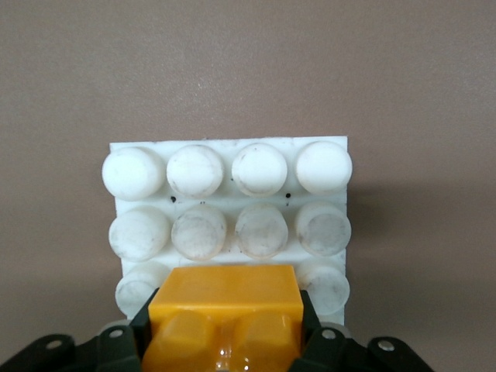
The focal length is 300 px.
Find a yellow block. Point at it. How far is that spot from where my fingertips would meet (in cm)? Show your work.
Where the fingertips would meet: pixel (231, 302), depth ~ 16.4 cm
Yellow block: pixel (228, 318), depth ~ 11.6 cm
Forward = object depth - fingertip depth = 11.6 - 16.4 = -4.8 cm
Right of the fingertips ~ 0.2 cm
Down from the fingertips ~ -1.2 cm
Total distance = sqrt(forward**2 + right**2 + down**2) = sqrt((-4.8)**2 + 0.2**2 + (-1.2)**2) = 5.0 cm
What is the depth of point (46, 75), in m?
0.158
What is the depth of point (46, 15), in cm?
15.3
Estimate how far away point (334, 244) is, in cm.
15.3
